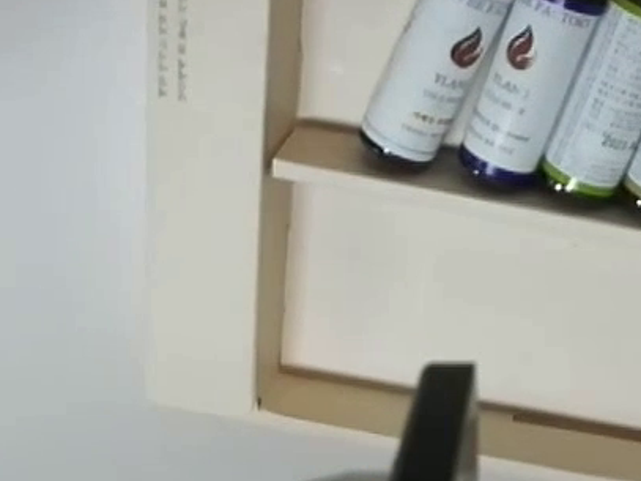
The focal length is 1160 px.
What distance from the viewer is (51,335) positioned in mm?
422

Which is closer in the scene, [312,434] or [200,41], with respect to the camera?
[200,41]

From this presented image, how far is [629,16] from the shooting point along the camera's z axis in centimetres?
30.4

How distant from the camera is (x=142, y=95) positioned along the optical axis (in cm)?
37.5

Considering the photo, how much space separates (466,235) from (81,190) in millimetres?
124

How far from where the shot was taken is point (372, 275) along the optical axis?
0.379m

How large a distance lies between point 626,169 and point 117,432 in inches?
8.26

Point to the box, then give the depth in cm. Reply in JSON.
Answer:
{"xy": [633, 325], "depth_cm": 36.1}

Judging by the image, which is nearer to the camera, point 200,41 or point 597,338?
point 200,41

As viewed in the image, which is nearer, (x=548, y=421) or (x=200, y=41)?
(x=200, y=41)

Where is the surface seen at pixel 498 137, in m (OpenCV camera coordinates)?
(0.050, -0.029, 0.327)

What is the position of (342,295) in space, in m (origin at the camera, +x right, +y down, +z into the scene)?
(0.008, 0.018, 0.385)

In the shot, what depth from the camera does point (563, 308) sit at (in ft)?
1.198

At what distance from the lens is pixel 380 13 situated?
34.3 cm

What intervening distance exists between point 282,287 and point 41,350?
0.309 feet

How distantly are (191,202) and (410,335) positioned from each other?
83mm

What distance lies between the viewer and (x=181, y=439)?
1.401ft

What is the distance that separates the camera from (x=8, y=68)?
0.384 meters
